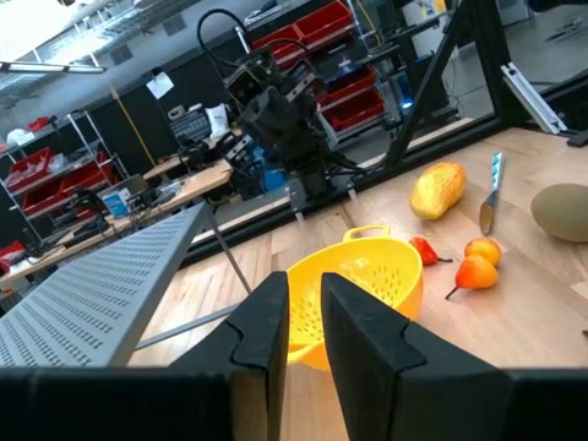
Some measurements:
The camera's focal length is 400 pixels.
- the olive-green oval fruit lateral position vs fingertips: 259 millimeters to the right
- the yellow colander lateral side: right
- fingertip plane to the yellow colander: 256 millimeters
